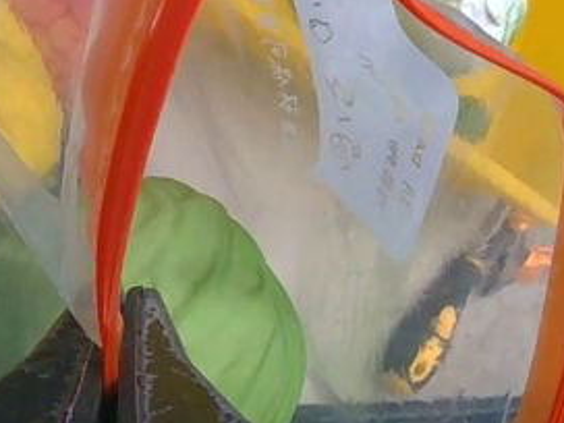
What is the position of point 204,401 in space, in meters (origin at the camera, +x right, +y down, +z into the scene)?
(-0.008, 0.020, 0.095)

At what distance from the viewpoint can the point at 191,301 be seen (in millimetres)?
220

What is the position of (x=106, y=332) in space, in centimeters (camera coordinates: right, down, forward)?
(-2.3, 1.5, 11.4)

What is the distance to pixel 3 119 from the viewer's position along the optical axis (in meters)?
0.214

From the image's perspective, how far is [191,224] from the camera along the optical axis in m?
0.228

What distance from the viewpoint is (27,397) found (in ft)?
0.303

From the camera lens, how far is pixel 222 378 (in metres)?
0.220

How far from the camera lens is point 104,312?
11.9cm

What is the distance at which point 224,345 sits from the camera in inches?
8.79

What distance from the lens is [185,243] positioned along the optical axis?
0.737 ft

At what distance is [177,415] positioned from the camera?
9.0cm
